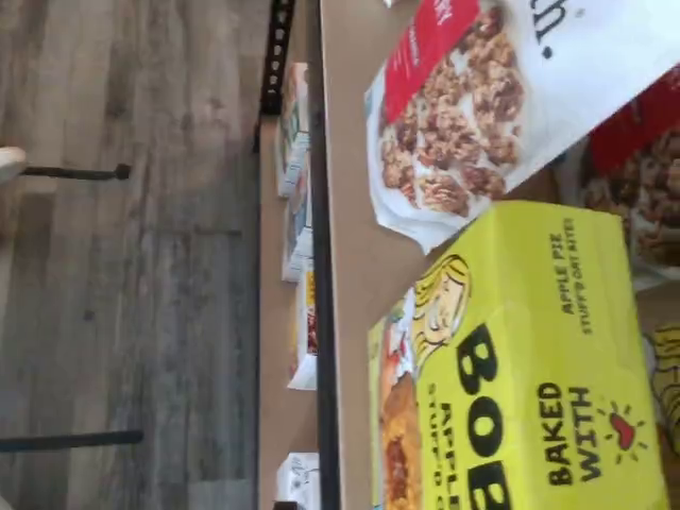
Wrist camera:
Operator: Do you see a tan board anywhere? Return a boolean.
Robot: True
Operator: Is pixel (23, 247) or pixel (73, 20) the nearer one? Tell me briefly.
Robot: Pixel (23, 247) is nearer the lens.
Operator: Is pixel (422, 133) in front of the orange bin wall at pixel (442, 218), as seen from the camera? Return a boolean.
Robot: I can't tell, because I don't see any orange bin wall.
Operator: Depth to pixel (352, 123), please. Answer in cm. Tell me briefly.
Robot: Roughly 40.5 centimetres from the viewpoint.
